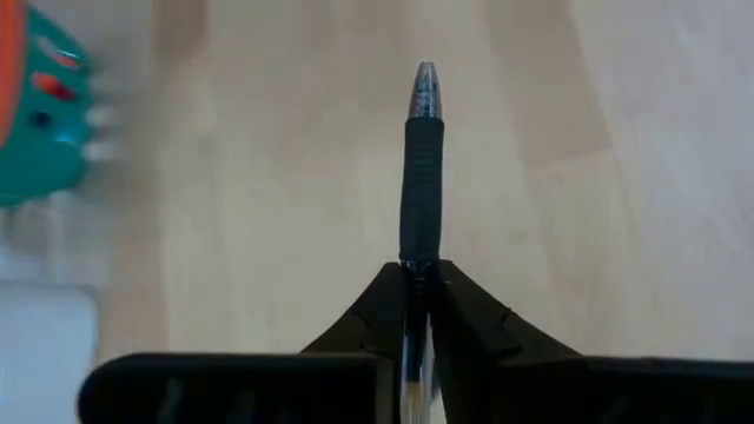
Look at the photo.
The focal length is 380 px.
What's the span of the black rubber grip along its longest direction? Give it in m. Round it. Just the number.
0.04

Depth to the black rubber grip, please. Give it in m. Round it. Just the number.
0.10

